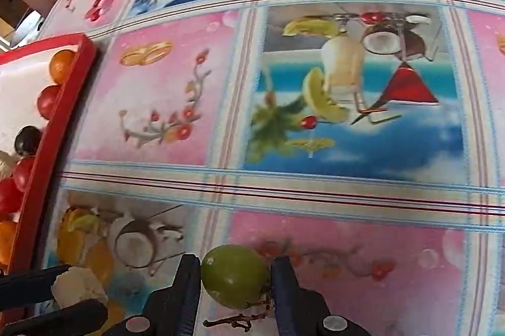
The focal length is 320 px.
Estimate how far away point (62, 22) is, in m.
0.311
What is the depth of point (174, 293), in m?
0.093
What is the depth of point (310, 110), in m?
0.171
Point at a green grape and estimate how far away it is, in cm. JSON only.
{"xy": [233, 275], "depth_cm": 11.4}
